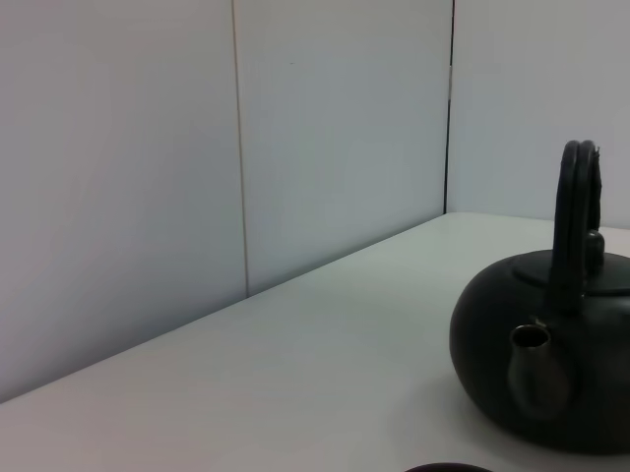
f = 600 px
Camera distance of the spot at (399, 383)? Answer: It's 39.3 cm away.
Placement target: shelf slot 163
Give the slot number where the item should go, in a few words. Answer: Slot 163
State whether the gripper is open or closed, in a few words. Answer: Can't tell from this view
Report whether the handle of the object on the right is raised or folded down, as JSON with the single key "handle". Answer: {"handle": "raised"}
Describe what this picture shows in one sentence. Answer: A black teapot with a raised handle stands on a white surface in front of plain, pale grey panels, with the edge of another dark object at the bottom.
